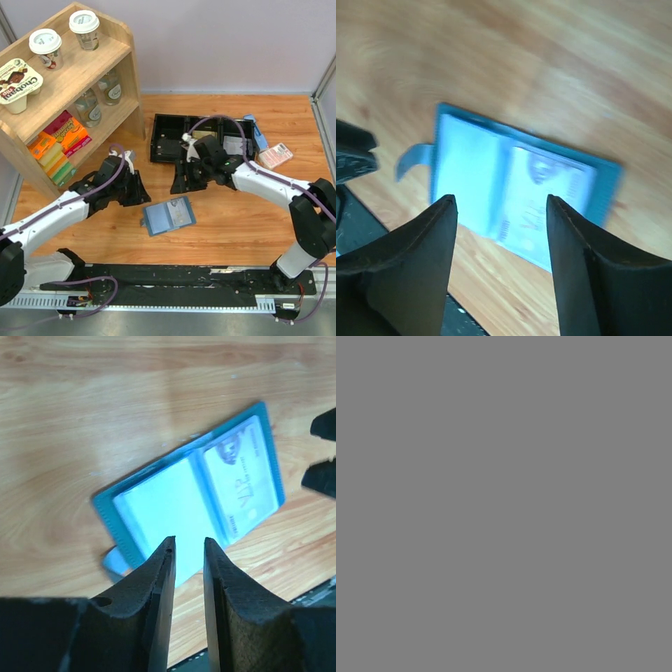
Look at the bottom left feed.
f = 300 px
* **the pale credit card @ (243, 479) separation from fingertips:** 12 centimeters
